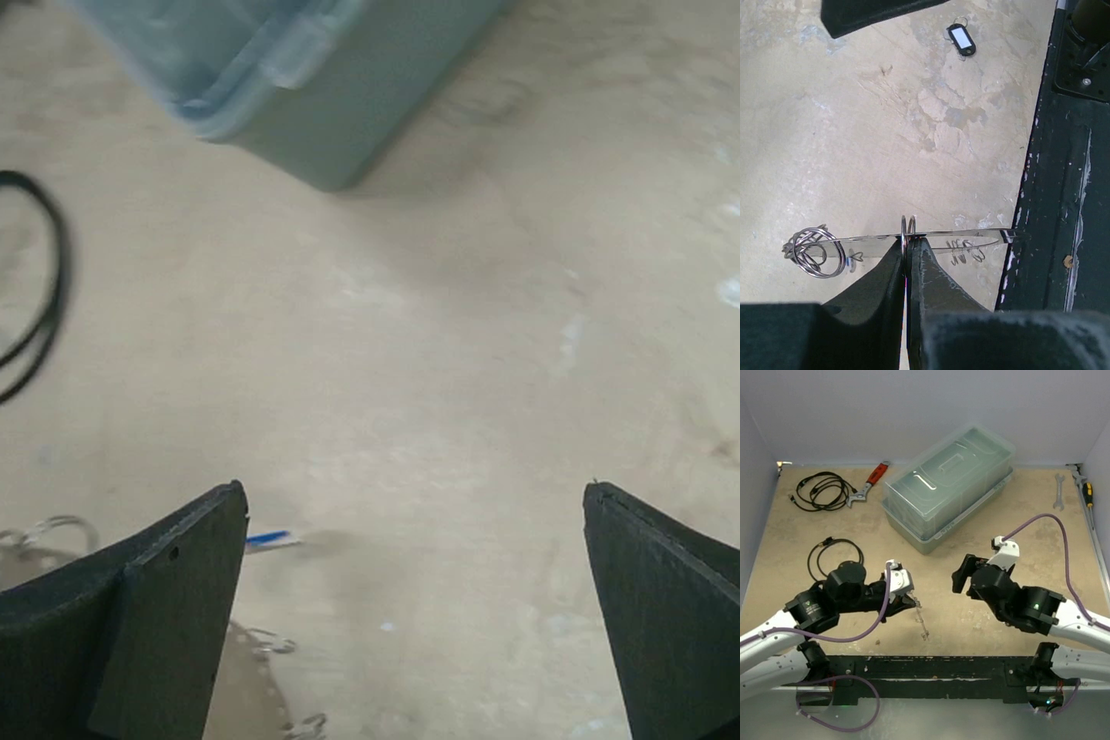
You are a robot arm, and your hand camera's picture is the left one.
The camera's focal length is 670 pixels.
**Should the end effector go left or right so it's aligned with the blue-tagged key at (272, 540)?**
left

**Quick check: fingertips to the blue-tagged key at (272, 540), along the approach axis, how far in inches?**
3.8

